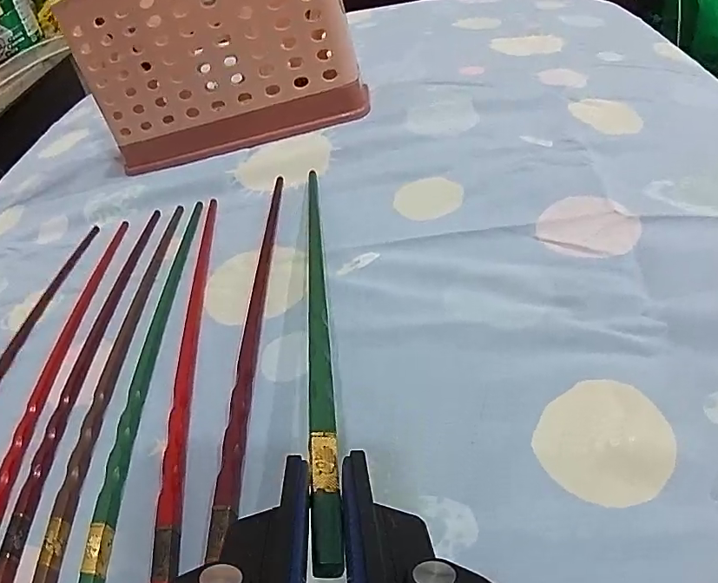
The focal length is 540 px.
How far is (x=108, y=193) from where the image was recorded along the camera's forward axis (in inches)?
14.06

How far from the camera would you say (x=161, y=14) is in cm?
28.8

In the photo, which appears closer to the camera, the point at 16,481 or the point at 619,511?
the point at 619,511

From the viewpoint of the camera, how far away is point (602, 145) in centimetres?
27.1

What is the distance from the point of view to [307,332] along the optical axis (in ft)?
0.657

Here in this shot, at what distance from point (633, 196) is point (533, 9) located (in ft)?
1.187

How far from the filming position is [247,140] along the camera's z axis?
1.145 feet

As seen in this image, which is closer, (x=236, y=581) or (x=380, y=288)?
(x=236, y=581)

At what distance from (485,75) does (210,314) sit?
262 millimetres

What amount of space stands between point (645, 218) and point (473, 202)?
0.273ft

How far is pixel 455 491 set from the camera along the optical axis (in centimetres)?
15.2

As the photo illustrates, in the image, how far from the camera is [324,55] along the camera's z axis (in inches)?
12.69

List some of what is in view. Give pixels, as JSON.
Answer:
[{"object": "green chopstick", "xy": [319, 329]}]

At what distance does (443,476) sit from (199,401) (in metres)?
0.099

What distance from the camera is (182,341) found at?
0.223 metres

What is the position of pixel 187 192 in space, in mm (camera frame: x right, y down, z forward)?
(-106, -64, 323)

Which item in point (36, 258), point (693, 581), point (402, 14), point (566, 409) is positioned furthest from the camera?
point (402, 14)

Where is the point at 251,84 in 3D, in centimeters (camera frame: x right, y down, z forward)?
(-6.7, -13.5, 32.6)
